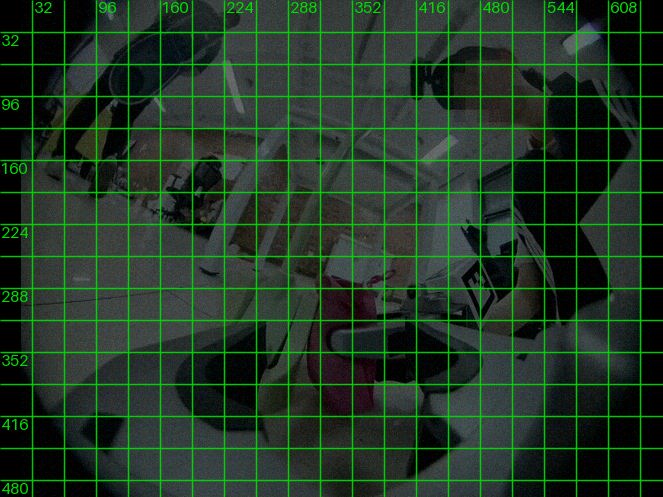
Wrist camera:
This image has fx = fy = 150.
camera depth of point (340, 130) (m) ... 0.54
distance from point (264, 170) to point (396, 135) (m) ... 2.91
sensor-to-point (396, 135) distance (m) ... 2.25
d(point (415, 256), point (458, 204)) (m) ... 2.71
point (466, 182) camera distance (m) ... 2.09
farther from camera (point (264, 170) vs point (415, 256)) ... point (415, 256)
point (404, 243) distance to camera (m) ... 3.08
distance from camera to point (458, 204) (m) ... 2.25
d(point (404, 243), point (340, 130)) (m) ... 2.96
